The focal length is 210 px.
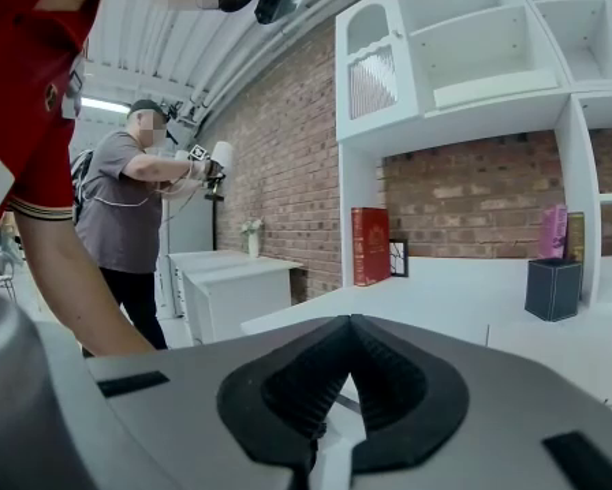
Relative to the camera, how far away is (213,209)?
257.9 cm

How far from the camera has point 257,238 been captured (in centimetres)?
171.0

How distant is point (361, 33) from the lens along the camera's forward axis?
0.524m

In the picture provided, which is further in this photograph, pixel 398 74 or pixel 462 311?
pixel 398 74

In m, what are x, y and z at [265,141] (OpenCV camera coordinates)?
(-0.366, -0.858, 1.622)

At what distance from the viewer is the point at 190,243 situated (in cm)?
233.4

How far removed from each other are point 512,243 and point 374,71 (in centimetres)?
78.5

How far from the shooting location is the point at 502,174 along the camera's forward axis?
499mm

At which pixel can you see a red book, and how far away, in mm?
[369, 246], 699 mm

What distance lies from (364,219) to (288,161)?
36.81 inches

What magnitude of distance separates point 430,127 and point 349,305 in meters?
0.587

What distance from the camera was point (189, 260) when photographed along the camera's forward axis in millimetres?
1579

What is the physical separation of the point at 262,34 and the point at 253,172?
3.940ft

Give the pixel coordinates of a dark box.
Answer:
(551, 290)

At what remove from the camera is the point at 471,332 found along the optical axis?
1.040 feet

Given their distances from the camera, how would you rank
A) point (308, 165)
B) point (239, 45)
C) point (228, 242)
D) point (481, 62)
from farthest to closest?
point (228, 242)
point (239, 45)
point (308, 165)
point (481, 62)

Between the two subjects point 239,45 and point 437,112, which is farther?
point 239,45

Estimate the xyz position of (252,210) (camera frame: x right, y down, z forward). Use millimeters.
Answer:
(-483, -294, 1835)

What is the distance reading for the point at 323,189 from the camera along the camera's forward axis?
1.173 m
